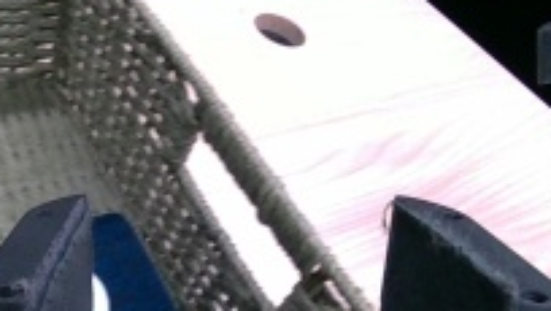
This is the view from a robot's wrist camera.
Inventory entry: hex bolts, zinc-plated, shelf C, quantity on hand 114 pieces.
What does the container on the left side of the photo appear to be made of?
It appears to be made of a woven, cord-like material.
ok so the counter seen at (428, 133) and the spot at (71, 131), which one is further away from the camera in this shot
the counter seen at (428, 133)
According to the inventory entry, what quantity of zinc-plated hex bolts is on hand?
The quantity on hand is 114 pieces.
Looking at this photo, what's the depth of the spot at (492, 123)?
578 mm
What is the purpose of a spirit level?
A spirit level is used to check whether a surface is perfectly horizontal or vertical.
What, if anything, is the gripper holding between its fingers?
The gripper does not appear to be holding anything, as its fingers are open.
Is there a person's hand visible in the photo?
No, there is no person's hand visible in the photo.
